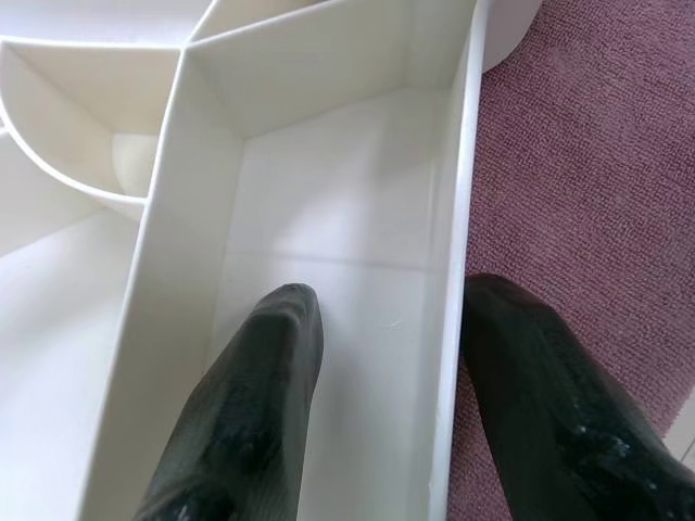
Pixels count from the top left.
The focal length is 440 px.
### distance camera the spot at pixel <225, 68>
Reply in plain English.
Relative to the camera, the spot at pixel <225, 68> sits at a depth of 10.0 centimeters.

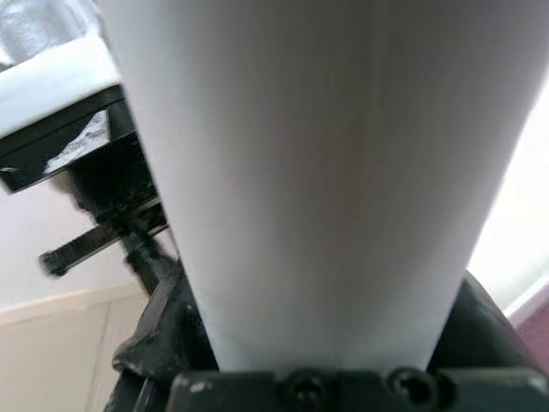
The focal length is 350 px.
### distance camera the spot at pixel <280, 47>
Reply in plain English.
Relative to the camera, the spot at pixel <280, 47> sits at a depth of 4.4 centimeters.

